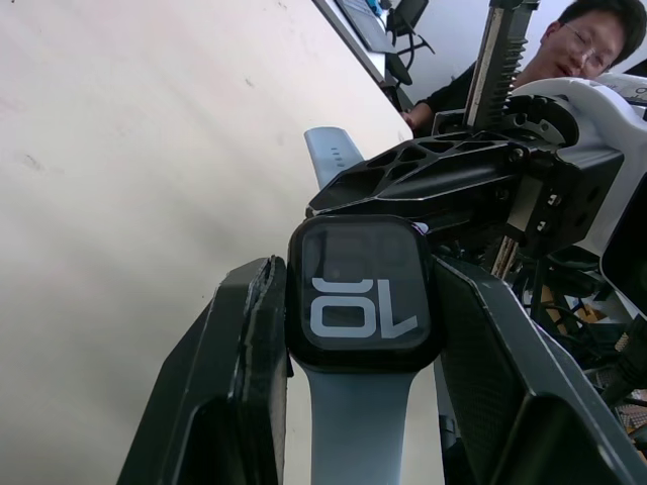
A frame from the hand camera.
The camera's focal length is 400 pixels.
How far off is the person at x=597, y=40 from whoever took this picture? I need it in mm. About 891 mm from the camera.
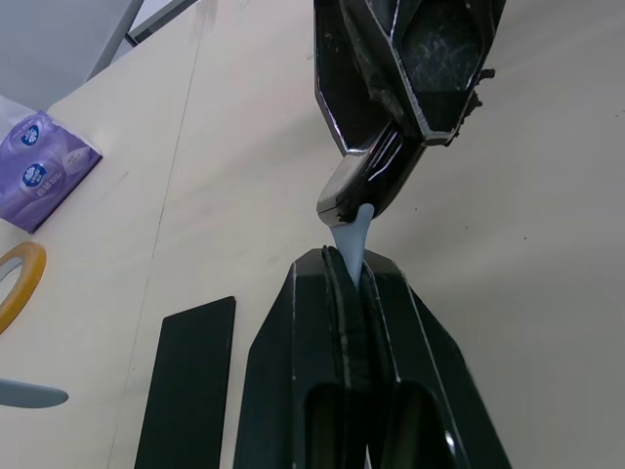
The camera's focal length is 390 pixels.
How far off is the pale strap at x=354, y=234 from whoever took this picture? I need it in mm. About 80 mm from the camera.
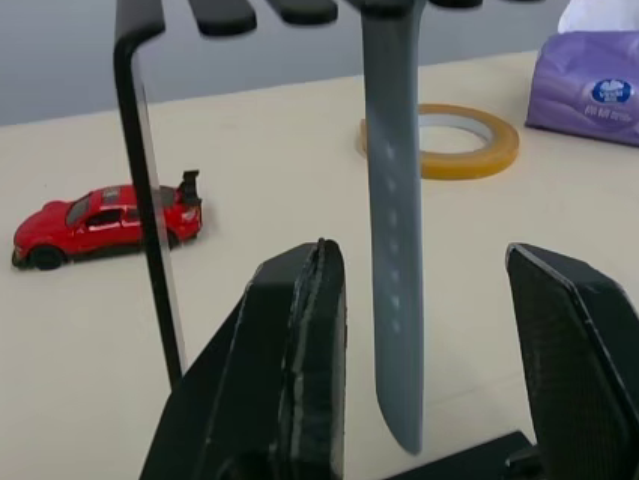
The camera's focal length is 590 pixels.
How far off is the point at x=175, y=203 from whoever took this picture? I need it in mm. About 356 mm from the camera.
